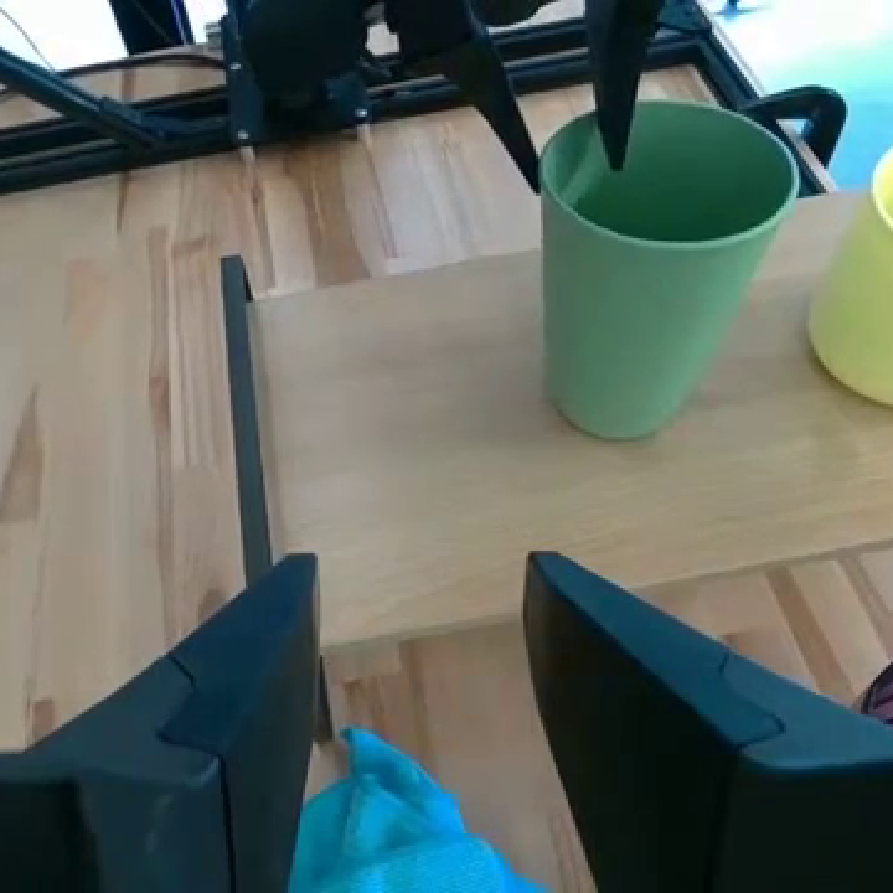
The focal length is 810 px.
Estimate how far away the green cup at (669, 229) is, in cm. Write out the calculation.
Real span ≈ 13.0 cm
Opposite edges: (669, 102), (669, 420)
Apparent span = 420 - 102 = 318 px
Distance from the camera = focal length · real span / apparent span = 810 · 13.0 / 318 = 33.1 cm
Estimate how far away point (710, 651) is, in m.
0.08
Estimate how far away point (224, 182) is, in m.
0.73
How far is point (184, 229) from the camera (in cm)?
69.8
